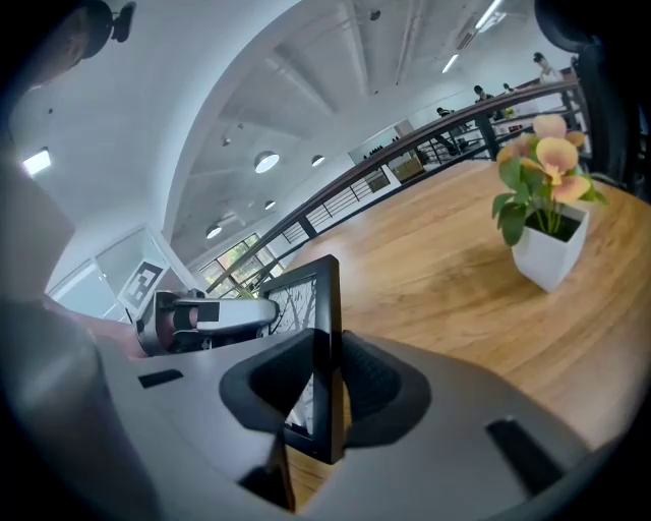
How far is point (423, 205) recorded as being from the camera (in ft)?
1.318

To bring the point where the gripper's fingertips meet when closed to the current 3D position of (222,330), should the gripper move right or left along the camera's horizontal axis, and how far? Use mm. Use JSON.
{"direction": "left", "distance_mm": 87}

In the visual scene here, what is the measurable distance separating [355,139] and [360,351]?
6.359m

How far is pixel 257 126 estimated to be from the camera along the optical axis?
2.739m

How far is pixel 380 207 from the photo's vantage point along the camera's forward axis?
2.118 feet

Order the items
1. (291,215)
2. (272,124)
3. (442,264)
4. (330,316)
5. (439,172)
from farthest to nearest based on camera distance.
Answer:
(272,124)
(291,215)
(439,172)
(442,264)
(330,316)

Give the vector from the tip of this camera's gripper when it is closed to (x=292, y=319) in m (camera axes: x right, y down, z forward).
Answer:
(-0.025, 0.003, 0.023)

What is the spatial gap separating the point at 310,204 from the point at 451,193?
0.765 meters

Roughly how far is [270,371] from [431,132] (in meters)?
0.999

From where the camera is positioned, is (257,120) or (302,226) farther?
(257,120)

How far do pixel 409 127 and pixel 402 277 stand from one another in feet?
22.272

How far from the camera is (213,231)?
12.964 feet

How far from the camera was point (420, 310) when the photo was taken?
165 millimetres

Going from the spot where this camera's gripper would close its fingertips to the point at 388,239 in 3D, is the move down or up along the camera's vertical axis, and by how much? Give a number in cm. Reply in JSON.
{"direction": "up", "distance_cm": 9.4}

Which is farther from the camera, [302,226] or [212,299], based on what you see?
[302,226]

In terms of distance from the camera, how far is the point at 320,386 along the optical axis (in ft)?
0.302

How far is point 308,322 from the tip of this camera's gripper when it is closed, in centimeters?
1.4

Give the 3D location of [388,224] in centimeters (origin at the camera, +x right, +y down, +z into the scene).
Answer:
(18.2, -9.7, 44.3)

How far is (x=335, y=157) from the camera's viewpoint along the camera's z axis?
17.228 feet

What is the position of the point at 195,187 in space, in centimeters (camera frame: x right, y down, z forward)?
(-318.7, -165.5, 284.3)

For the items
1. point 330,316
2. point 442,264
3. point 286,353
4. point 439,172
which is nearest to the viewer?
point 286,353

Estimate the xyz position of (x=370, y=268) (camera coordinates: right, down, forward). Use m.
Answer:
(0.088, 0.024, 0.309)

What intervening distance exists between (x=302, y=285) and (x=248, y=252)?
54.96 inches

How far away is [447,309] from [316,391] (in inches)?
6.16

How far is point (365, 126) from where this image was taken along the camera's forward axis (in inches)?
169.44

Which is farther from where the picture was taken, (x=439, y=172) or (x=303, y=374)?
(x=439, y=172)

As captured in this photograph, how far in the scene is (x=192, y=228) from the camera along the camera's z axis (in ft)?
11.977
